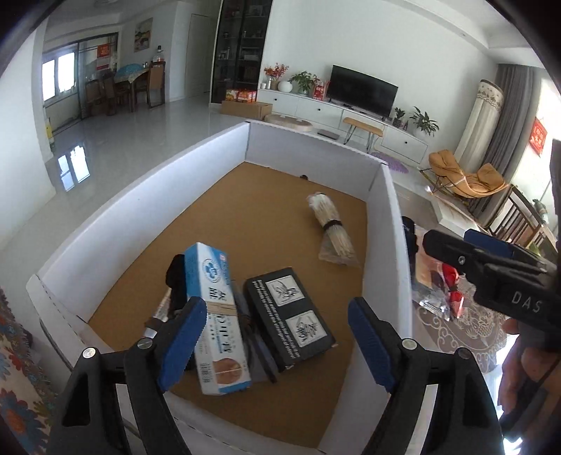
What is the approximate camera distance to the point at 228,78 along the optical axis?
251.0cm

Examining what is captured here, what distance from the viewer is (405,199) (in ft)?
1.515

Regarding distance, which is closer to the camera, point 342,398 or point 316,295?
point 342,398

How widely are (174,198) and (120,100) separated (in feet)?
15.554

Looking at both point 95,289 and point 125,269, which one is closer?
point 95,289

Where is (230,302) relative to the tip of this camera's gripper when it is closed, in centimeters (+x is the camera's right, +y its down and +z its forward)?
(-3.9, 1.9, 5.6)

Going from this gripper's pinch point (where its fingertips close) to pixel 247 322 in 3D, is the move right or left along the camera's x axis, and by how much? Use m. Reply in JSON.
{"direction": "left", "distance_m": 0.026}

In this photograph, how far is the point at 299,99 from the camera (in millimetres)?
2372

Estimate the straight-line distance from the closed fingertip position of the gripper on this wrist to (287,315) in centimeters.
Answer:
6.8

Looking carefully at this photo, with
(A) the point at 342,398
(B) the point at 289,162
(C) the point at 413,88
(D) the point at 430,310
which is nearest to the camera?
(A) the point at 342,398

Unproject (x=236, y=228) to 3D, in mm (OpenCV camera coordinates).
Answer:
(-53, -20, 299)

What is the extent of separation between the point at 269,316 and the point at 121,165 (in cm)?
201.3

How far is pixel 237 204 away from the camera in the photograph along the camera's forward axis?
33.6 cm

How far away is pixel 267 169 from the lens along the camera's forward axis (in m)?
0.433

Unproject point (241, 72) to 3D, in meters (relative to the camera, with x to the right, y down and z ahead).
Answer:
(-0.488, -2.493, 2.413)

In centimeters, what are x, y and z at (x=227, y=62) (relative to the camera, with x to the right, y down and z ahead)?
(-70.8, -269.6, 233.2)

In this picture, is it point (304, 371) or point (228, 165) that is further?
point (228, 165)

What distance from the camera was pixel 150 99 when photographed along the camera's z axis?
9.410 ft

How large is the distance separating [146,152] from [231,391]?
2.166m

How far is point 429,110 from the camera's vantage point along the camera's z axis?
1.855 m

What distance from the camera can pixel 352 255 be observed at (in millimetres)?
293

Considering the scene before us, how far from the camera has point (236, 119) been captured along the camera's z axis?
8.144 feet

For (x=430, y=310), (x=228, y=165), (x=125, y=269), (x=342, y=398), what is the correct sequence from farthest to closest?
(x=228, y=165) > (x=430, y=310) > (x=125, y=269) > (x=342, y=398)

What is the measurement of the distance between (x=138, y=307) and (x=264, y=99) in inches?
122.79

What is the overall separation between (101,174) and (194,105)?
2.377 meters

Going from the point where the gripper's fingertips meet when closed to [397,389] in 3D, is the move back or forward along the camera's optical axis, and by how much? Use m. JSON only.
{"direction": "back", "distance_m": 0.083}

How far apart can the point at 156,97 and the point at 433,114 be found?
15.181 ft
